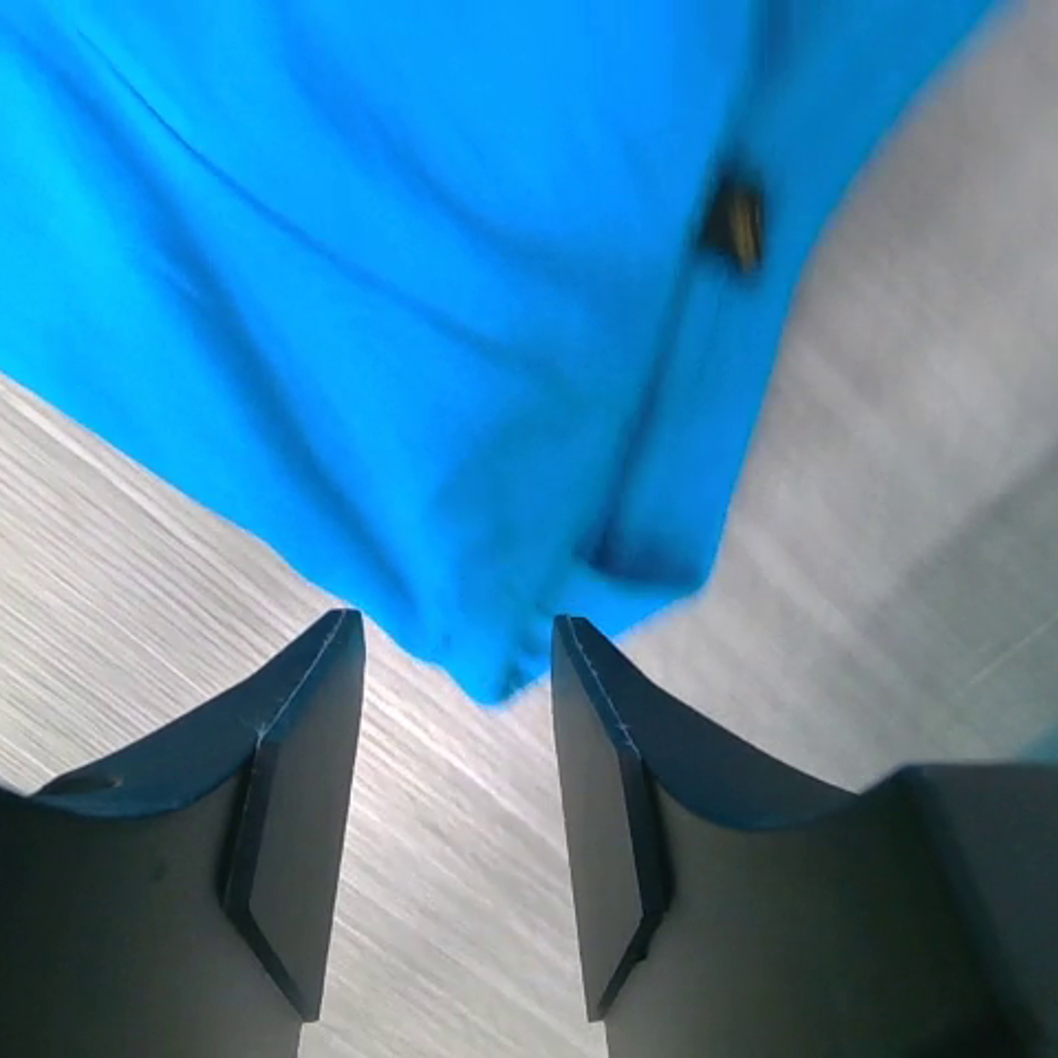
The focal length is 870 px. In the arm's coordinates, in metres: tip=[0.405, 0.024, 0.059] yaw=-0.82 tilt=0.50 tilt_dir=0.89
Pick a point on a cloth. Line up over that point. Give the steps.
Cloth: at (488, 642)
Going straight down, the gripper lands at: (470, 540)
Error right in the image ≈ 0.004 m
Error up in the image ≈ -0.025 m
Image right, in the arm's axes = (cos(yaw), sin(yaw)) = (cos(-0.82), sin(-0.82)) = (0.682, -0.731)
Image up, in the arm's axes = (-sin(yaw), cos(yaw)) = (0.731, 0.682)
Move = error right · image right + error up · image up = 0.004 · (0.682, -0.731) + (-0.025) · (0.731, 0.682) = (-0.016, -0.020) m
Target = tip + move = (0.405, 0.024) + (-0.016, -0.020) = (0.389, 0.004) m
Distance to move = √((-0.016)² + (-0.020)²) = 0.026 m
Lined up already (within 0.02 m)? 0.026 ≥ 0.02, so no
